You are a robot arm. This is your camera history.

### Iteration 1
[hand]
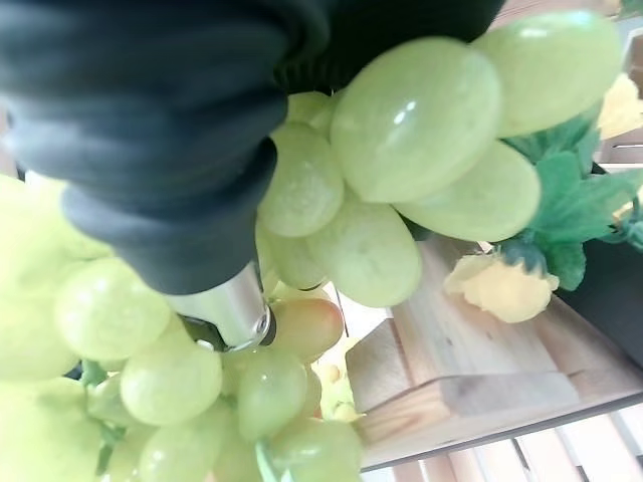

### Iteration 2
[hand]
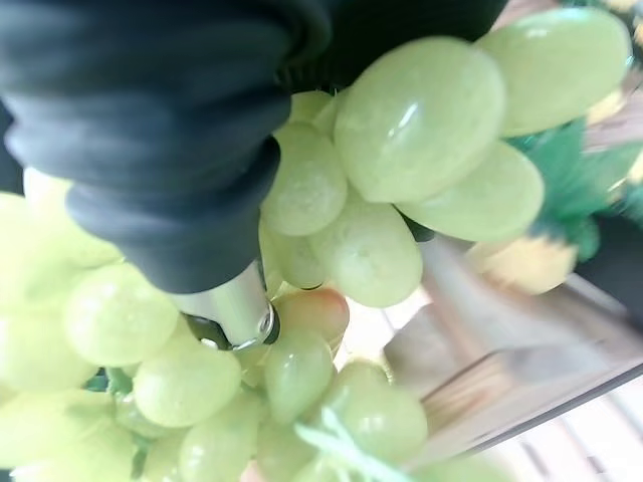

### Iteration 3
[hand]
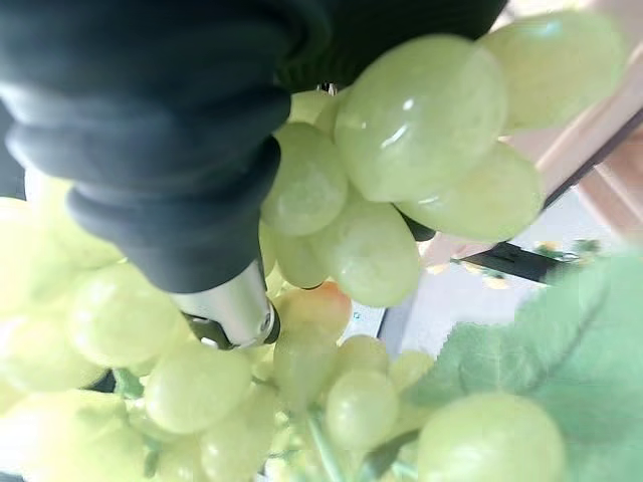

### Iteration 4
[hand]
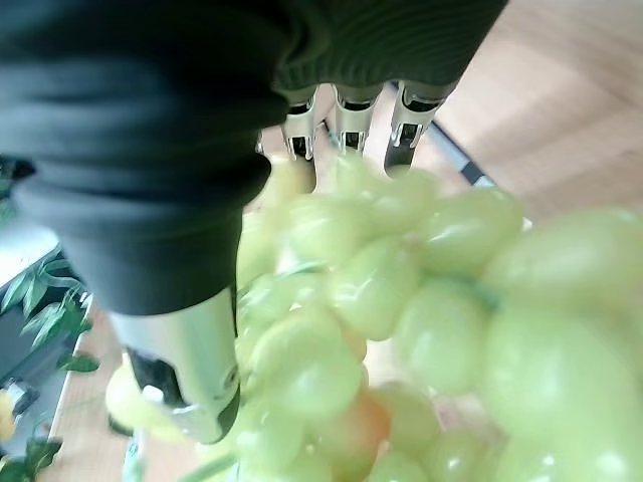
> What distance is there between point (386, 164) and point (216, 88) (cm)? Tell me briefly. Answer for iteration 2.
Looks like 3.4 cm.
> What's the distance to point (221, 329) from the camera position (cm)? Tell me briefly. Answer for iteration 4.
7.8 cm or so.
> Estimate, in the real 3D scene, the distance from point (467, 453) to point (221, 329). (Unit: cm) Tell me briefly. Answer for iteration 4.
approx 8.4 cm
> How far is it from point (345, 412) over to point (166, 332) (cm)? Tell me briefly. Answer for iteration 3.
About 5.8 cm apart.
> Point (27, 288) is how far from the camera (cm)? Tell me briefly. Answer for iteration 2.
I'd say 7.5 cm.
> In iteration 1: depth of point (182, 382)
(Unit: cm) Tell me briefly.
Close to 7.9 cm.
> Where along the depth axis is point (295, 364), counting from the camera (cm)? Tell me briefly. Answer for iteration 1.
Roughly 9.7 cm from the viewpoint.
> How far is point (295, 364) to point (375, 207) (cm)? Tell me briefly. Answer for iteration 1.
5.3 cm or so.
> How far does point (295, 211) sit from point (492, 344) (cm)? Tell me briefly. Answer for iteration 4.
Looks like 7.5 cm.
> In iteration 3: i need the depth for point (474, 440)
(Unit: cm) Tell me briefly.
It's 7.9 cm away.
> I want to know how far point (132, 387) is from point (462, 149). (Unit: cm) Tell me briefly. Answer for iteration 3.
Looks like 11.1 cm.
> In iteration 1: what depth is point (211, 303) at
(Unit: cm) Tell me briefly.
7.0 cm.
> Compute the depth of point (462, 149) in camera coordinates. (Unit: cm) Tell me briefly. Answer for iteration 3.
Point (462, 149) sits about 6.1 cm away.
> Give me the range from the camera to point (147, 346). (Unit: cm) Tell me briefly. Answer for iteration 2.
I'd say 7.7 cm.
